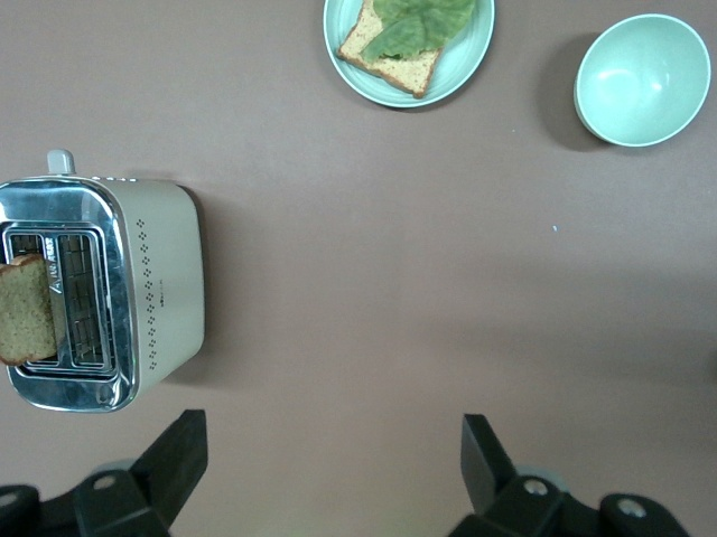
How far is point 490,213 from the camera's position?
0.553 metres

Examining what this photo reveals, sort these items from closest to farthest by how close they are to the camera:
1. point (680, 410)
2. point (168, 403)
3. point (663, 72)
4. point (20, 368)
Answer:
point (20, 368), point (663, 72), point (680, 410), point (168, 403)

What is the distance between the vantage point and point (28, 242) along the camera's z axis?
1.426 ft

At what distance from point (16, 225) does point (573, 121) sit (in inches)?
24.50

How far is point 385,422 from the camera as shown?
2.025 ft

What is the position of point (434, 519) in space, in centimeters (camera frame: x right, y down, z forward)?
(10.6, 36.3, 63.5)

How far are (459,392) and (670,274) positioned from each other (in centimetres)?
30.6

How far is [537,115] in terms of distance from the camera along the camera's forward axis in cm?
52.8

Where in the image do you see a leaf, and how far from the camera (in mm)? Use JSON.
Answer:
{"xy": [409, 45], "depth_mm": 494}

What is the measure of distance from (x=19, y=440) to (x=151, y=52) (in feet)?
2.075

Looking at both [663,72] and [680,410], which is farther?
[680,410]

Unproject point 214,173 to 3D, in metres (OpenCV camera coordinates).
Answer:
(-0.198, -0.134, 0.583)

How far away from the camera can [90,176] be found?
23.63 inches

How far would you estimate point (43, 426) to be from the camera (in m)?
0.680

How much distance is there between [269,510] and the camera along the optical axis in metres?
0.662

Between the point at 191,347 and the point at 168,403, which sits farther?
the point at 168,403

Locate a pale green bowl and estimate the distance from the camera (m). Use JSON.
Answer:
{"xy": [644, 78], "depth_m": 0.498}

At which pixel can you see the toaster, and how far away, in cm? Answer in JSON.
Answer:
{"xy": [101, 291], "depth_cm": 43.3}

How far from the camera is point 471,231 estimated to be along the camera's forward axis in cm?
56.0

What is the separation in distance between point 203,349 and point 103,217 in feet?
0.877
